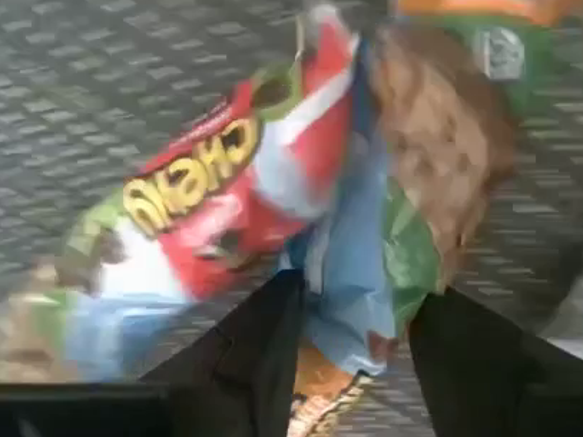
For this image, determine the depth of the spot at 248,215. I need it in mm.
Looking through the camera, the spot at 248,215 is about 77mm away.
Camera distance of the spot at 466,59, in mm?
Seen from the camera, the spot at 466,59 lies at a depth of 76mm.
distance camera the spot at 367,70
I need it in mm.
The spot at 367,70 appears at a camera distance of 74mm.
